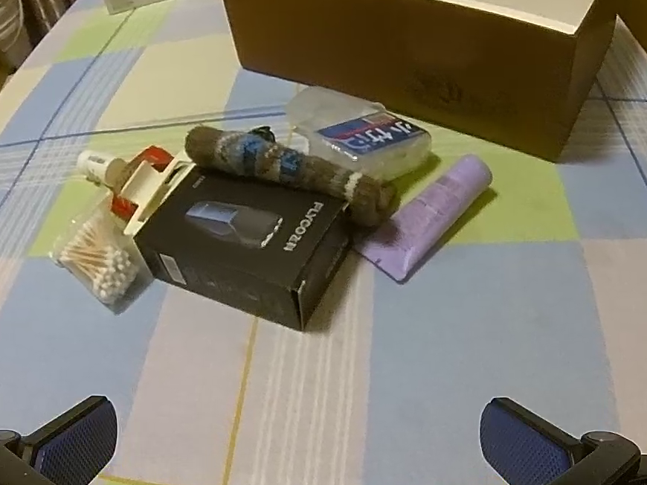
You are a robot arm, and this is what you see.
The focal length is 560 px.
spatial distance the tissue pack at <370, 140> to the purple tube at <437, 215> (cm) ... 7.4
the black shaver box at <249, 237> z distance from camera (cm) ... 34.7
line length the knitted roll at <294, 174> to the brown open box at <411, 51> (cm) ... 15.9
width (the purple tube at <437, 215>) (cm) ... 3.4
